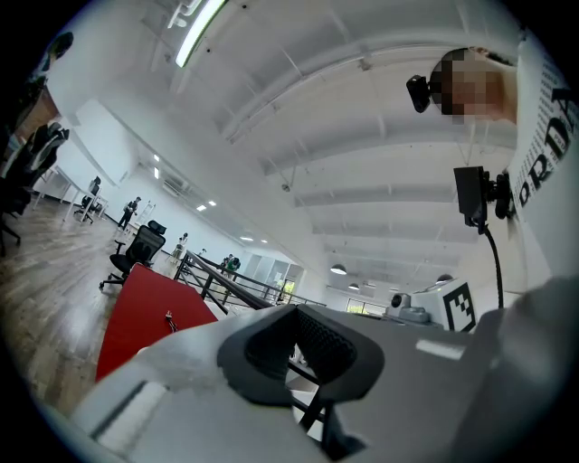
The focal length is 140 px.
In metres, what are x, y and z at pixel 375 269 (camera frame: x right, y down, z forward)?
(3.477, 1.433, 5.027)

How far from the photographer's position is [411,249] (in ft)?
11.352

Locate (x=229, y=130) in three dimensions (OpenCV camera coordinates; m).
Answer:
(-1.207, -2.042, 2.147)

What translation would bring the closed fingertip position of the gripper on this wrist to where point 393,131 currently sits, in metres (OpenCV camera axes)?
(1.515, -1.611, 1.360)

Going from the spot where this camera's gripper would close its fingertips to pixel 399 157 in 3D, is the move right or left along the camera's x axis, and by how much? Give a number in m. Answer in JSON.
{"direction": "right", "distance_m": 1.818}

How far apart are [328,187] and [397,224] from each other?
7.010ft

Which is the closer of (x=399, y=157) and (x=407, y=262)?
(x=399, y=157)

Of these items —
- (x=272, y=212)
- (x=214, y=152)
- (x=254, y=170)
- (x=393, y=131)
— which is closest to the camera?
(x=393, y=131)

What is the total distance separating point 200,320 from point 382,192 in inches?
137.48

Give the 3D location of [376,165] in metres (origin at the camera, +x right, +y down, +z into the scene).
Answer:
(1.561, -1.287, 2.104)

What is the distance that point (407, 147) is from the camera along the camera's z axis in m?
1.499

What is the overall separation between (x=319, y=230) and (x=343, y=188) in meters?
2.032

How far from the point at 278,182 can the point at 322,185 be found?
111.9 centimetres

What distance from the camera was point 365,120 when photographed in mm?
1514

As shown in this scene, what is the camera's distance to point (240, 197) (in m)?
2.865

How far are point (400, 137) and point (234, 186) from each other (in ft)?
10.316

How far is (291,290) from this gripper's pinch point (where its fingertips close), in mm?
5412

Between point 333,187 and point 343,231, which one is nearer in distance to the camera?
point 333,187

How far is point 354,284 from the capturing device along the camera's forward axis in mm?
5317

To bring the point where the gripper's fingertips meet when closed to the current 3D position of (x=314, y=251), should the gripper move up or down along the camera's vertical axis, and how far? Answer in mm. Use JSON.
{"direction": "down", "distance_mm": 605}

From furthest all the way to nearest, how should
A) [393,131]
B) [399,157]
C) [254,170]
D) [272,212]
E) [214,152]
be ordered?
[272,212] → [254,170] → [214,152] → [399,157] → [393,131]

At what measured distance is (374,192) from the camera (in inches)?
105.70

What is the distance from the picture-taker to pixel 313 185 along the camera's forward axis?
320.9cm

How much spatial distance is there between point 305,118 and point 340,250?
4.518 meters

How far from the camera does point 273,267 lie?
17.884ft

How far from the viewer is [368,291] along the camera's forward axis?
16.836 feet

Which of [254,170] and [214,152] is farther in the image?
[254,170]
